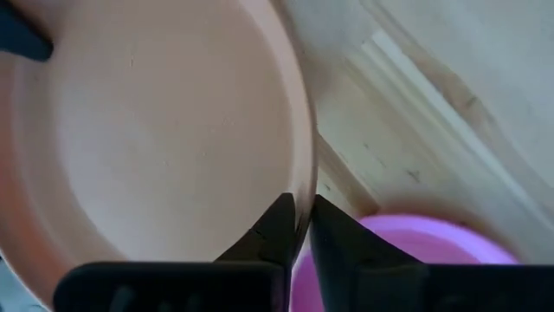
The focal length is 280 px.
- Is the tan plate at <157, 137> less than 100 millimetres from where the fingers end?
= Yes
